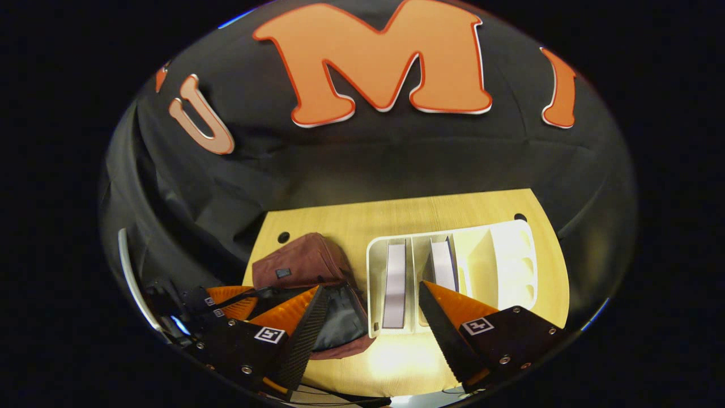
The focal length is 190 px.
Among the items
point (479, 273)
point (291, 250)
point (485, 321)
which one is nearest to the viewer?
point (485, 321)

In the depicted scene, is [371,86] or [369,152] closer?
[371,86]

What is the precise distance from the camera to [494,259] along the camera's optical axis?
279 millimetres

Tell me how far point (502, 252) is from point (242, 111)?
0.63m

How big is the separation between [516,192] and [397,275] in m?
0.64

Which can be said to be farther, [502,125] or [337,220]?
[337,220]

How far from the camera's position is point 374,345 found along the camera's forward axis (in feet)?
1.09

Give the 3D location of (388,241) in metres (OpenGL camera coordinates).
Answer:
(0.051, -0.072, -0.355)

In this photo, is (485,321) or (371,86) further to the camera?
(371,86)

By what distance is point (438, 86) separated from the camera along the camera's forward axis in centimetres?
21.7

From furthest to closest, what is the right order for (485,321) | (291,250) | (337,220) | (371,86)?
(337,220), (291,250), (371,86), (485,321)

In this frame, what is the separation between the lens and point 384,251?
387 mm

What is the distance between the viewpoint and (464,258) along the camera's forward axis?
424mm

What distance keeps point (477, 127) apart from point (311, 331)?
1.460 feet

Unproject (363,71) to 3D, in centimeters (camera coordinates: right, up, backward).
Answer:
(0.1, 24.5, -20.6)

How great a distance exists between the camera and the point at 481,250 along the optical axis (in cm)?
34.2

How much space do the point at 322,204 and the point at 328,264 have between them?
0.30 meters

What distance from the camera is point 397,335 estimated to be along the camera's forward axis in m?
0.34

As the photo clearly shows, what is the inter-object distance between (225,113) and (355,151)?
13.19 inches

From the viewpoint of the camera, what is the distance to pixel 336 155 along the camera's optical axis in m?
0.42

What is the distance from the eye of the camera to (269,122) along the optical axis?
0.31 m

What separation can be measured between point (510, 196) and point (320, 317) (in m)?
0.73

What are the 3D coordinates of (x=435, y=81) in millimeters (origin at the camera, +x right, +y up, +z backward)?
(119, 237, -210)
